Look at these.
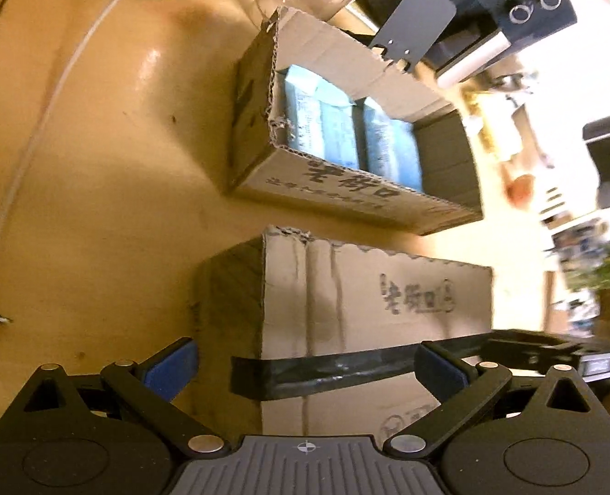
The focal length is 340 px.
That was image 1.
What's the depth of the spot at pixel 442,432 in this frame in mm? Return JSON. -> {"answer_mm": 59}
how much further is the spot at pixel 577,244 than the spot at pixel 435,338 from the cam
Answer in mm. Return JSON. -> {"answer_mm": 1742}
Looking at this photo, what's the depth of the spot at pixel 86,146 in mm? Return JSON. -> {"answer_mm": 179}
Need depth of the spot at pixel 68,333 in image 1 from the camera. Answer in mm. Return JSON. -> {"answer_mm": 155}
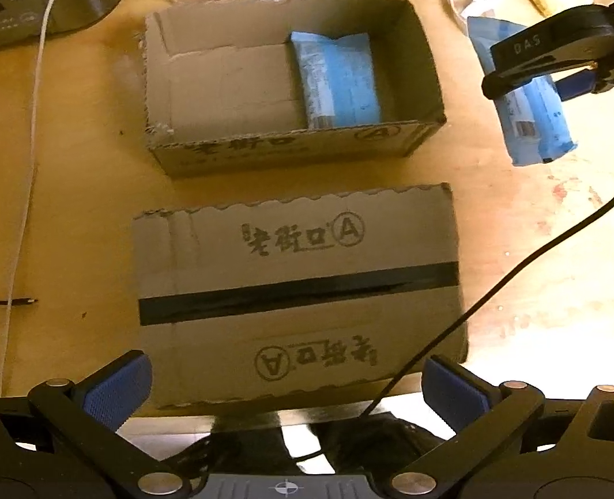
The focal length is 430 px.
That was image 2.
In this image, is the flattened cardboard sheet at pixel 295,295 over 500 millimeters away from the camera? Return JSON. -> {"answer": false}
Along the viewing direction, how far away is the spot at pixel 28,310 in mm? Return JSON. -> {"answer_mm": 325}
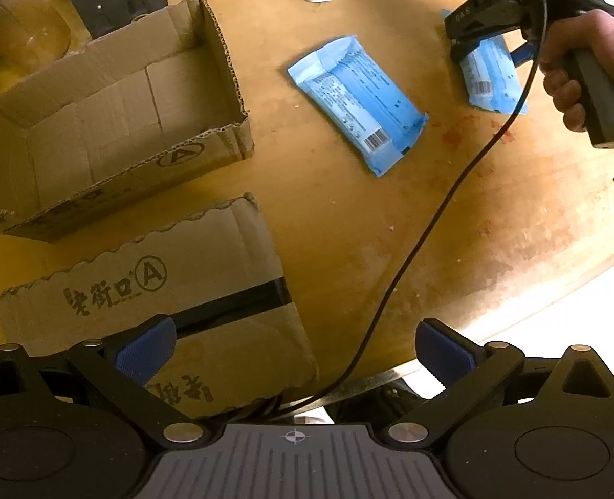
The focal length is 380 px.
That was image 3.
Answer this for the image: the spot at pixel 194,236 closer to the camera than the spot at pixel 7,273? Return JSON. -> {"answer": true}
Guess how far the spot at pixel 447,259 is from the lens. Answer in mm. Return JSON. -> {"answer_mm": 333}
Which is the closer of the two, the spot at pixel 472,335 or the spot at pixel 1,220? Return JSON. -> {"answer": "spot at pixel 1,220"}
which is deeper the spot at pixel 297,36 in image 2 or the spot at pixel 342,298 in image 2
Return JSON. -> {"answer": "spot at pixel 297,36 in image 2"}
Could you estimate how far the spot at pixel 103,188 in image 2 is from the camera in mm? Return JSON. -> {"answer_mm": 348}
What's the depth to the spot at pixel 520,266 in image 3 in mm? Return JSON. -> {"answer_mm": 339}
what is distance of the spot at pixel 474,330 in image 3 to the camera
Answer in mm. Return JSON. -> {"answer_mm": 333}
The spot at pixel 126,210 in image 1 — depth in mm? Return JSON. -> {"answer_mm": 190}
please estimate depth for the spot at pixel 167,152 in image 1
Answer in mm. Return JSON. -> {"answer_mm": 213}
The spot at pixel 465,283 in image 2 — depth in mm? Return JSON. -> {"answer_mm": 386}
